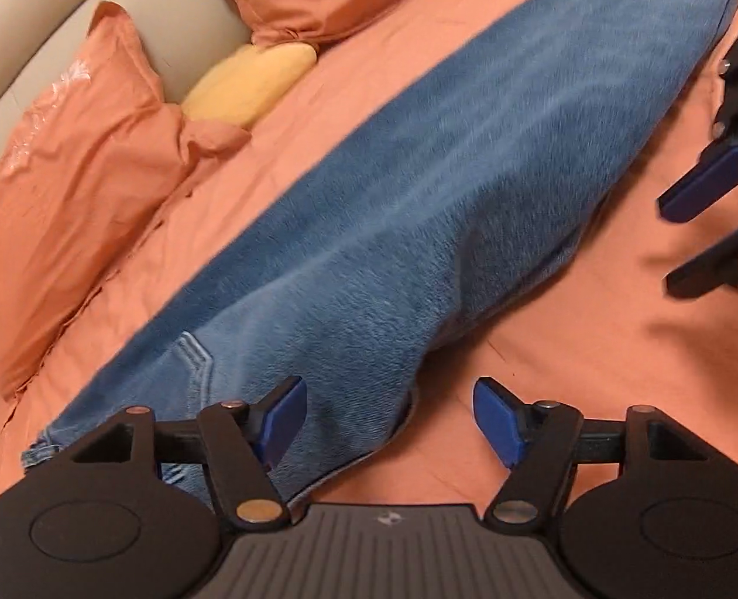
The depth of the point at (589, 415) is 5.7 inches.
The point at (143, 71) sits 21.6 inches from the camera.
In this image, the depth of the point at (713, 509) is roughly 1.8 inches.
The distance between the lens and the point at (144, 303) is 16.9 inches.
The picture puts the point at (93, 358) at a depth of 17.3 inches.
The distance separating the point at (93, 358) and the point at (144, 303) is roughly 4.2 inches.
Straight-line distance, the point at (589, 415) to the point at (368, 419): 3.4 inches.
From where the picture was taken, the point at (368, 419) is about 6.4 inches away.
